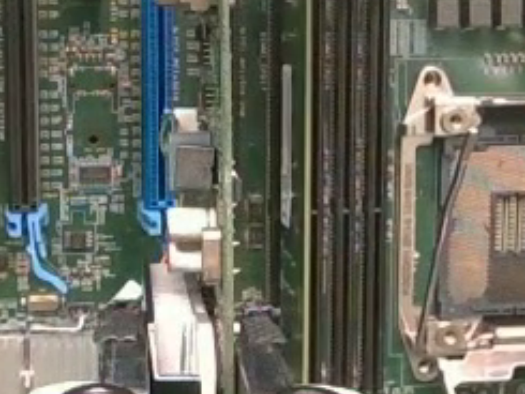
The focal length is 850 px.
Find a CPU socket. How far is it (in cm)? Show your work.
Pixel: (523, 283)
Opposite edges: (510, 97), (510, 375)
Size in pixels = 375 - 97 = 278 px
Real size ≈ 8.8 cm
Depth = focal length × real size / size in pixels = 850 × 8.8 / 278 = 26.9 cm
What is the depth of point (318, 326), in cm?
26.5
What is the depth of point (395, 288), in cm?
27.1
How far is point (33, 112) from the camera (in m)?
0.248
